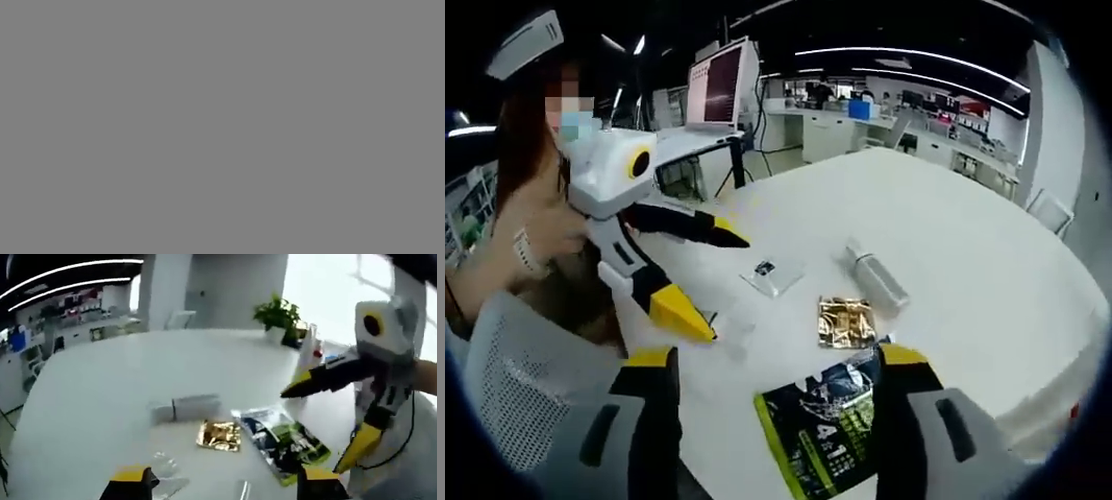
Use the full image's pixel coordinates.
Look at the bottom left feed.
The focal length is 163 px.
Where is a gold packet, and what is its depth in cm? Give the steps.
Position in the image: (220, 434)
Endpoints: (198, 433), (240, 437)
Span in pixels = √((240 - 198)² + (437 - 433)²) = 42 px
Physical span ≈ 6.3 cm
Distance from the camera = focal length × physical span / span in pixels = 163 × 6.3 / 42 = 24.4 cm
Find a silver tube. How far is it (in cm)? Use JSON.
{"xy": [188, 409], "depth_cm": 25.5}
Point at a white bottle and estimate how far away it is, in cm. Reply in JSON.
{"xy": [309, 352], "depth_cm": 27.8}
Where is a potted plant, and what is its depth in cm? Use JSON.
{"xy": [280, 313], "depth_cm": 93.7}
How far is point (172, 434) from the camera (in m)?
0.227
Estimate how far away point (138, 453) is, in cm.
18.6
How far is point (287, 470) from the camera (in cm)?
19.1
